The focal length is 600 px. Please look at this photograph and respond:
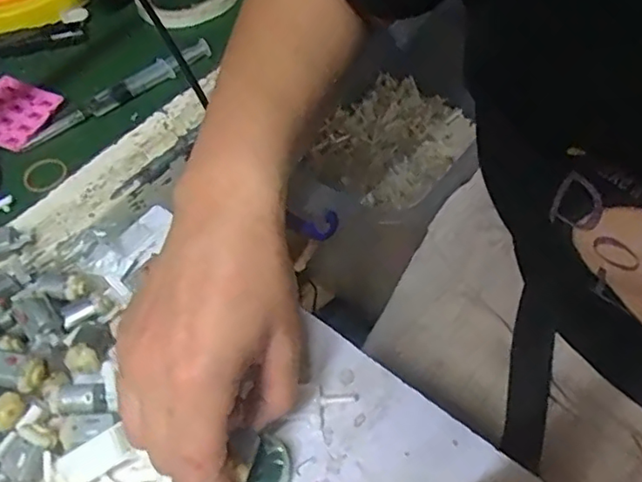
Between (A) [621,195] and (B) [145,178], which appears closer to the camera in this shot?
(A) [621,195]

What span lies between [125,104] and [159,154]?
83 millimetres

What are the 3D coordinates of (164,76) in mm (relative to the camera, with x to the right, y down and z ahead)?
(-126, -133, 493)

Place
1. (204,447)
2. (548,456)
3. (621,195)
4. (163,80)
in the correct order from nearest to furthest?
(621,195)
(204,447)
(548,456)
(163,80)

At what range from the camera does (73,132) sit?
0.47 metres

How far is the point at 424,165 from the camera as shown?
1.02 metres

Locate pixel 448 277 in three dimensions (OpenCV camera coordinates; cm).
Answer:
(9.3, 2.7, 43.7)

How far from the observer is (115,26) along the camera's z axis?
54.8cm

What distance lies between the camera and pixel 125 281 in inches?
15.08

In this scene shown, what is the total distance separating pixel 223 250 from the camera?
10.47 inches

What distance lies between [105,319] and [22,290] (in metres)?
0.06

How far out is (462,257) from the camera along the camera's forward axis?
0.43 meters

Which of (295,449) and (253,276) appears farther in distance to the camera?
(295,449)

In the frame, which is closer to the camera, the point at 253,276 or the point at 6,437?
the point at 253,276

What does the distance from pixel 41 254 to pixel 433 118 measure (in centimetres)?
85.4

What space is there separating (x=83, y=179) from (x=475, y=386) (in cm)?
30.0

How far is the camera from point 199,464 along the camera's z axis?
244mm

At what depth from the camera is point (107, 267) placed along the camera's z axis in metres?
0.39

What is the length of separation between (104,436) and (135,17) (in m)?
0.40

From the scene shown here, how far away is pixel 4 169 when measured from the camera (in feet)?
1.50

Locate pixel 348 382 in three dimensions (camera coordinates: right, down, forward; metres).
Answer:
(0.016, 0.079, 0.335)

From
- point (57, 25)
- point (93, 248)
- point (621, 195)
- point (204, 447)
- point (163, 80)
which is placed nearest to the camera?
point (621, 195)

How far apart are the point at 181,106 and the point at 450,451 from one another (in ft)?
1.01
